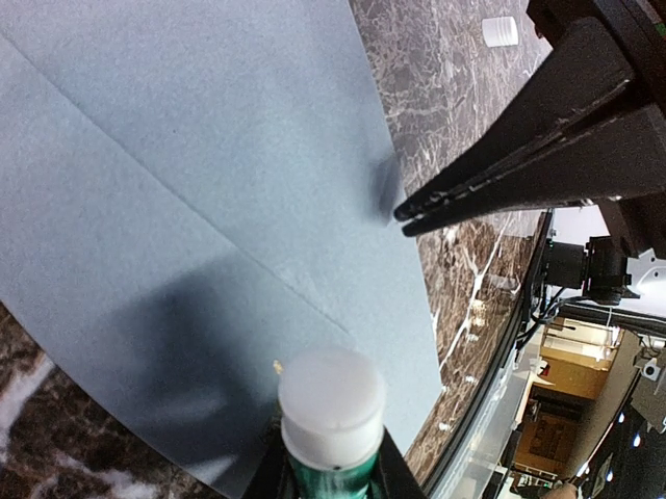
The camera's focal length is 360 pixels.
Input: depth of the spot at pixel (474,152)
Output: 3.3 in
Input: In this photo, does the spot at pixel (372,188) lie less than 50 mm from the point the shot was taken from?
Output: no
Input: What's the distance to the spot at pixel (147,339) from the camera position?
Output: 2.4 in
